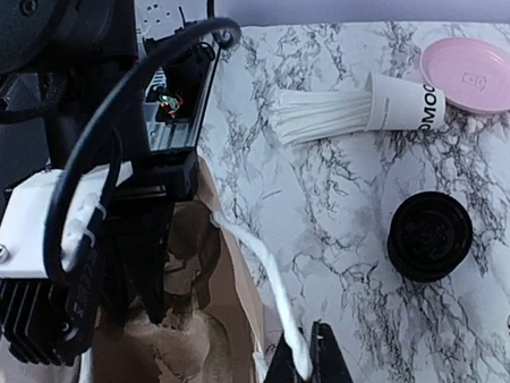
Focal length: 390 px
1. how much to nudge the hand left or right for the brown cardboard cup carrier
Left 7 cm
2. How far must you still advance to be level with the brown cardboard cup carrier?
Approx. 6 cm
